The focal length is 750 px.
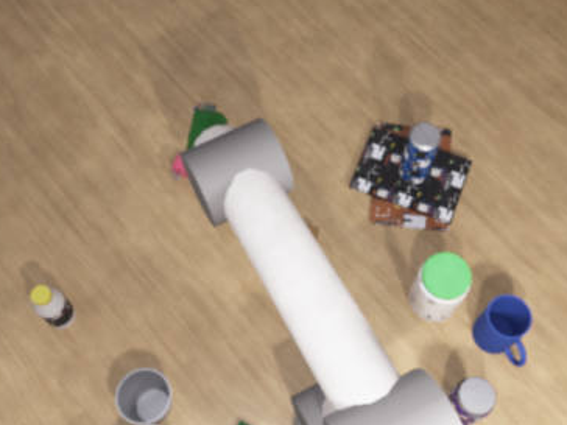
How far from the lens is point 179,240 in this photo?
1.326 metres

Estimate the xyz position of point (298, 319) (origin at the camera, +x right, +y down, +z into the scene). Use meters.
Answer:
(0.016, 0.118, 0.821)

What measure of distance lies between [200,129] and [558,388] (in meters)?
0.715

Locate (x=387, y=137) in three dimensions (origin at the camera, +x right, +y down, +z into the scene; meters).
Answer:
(0.191, -0.138, 1.383)

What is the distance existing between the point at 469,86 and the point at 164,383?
2.623 feet

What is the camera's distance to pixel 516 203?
4.427ft

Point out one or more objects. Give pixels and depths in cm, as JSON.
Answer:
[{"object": "bottle", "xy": [52, 307], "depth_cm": 118.3}, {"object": "can", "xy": [419, 151], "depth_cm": 123.4}, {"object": "cup", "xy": [144, 397], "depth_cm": 121.3}, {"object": "mug", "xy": [507, 323], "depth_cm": 125.6}]

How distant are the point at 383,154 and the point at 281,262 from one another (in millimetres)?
573

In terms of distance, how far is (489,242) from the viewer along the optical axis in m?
1.319

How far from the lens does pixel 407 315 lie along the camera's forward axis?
1.267m

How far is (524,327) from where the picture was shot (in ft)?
3.878

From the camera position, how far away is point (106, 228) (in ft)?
4.385

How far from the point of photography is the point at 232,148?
932 mm

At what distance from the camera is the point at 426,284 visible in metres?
1.153
